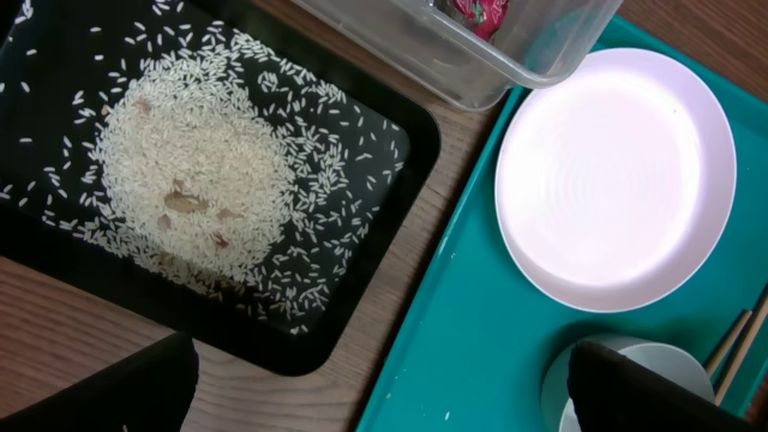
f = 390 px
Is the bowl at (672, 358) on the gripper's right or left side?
right
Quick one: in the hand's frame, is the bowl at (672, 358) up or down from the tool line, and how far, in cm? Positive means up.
-13.8
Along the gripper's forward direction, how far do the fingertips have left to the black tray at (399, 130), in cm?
19.8
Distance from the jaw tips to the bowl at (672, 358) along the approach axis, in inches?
5.2
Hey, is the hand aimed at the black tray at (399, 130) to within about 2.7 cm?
Yes
